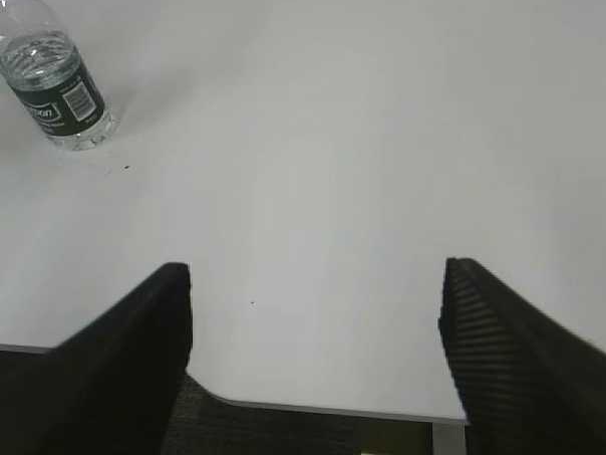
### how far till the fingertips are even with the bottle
Roughly 0.304 m ahead of the tips.

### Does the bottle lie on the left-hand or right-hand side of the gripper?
Easy: left.

